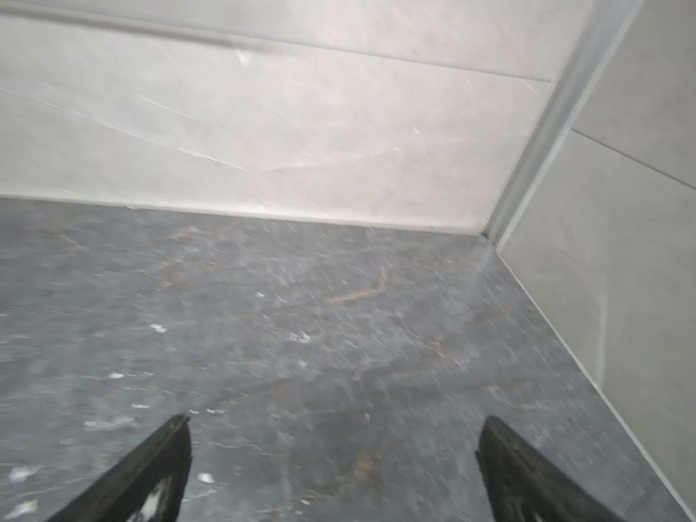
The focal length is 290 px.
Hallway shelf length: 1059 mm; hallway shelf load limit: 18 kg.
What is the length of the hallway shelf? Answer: 1059 mm.
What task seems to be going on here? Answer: No clear task is visible; the gripper is just facing an empty corner.
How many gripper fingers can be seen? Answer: Two.
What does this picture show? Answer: A slightly blurry view of a corner where light, faintly veined wall panels meet a dark grey marble-patterned surface, with two dark gripper fingers at the bottom edge.
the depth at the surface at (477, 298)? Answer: around 40.3 cm
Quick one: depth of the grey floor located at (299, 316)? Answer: around 33.1 cm
